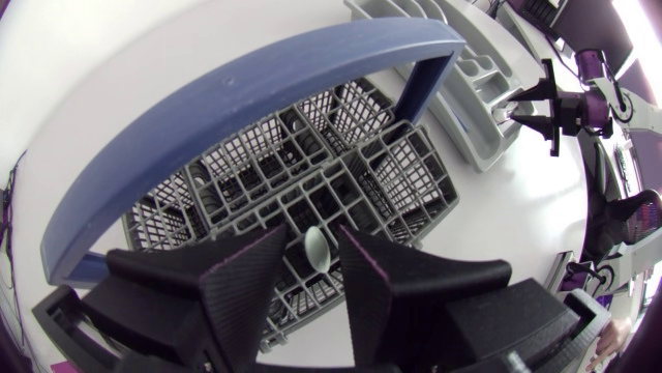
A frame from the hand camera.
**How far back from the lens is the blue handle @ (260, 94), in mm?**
roughly 49 mm

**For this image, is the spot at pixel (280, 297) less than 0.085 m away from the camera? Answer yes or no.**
no

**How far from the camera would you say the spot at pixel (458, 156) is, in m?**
roughly 0.298 m

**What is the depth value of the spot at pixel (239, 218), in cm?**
roughly 12.7 cm

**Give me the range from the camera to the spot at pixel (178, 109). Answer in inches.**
roughly 1.8 in

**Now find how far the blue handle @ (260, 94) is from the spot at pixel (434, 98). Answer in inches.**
roughly 11.7 in

